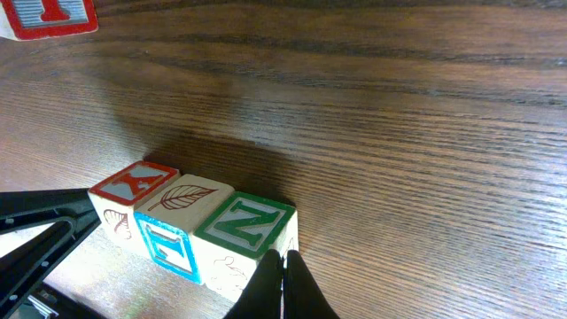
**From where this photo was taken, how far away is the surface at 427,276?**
Around 101 millimetres.

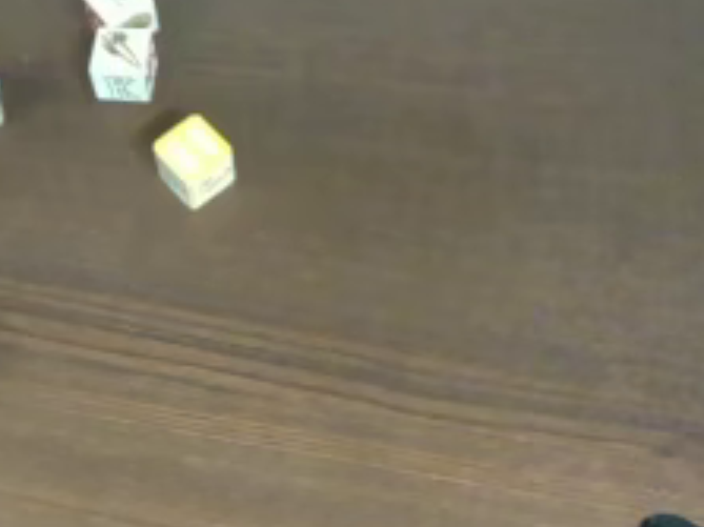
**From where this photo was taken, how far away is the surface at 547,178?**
Around 553 millimetres.

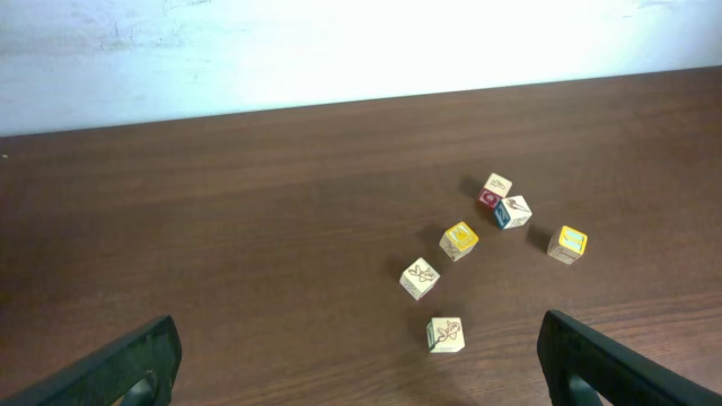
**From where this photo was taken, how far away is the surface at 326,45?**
Around 514 millimetres.

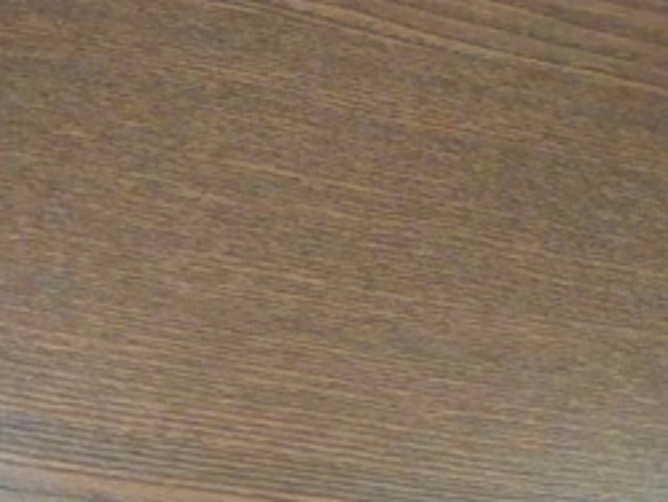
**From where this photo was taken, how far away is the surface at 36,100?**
Around 264 millimetres.

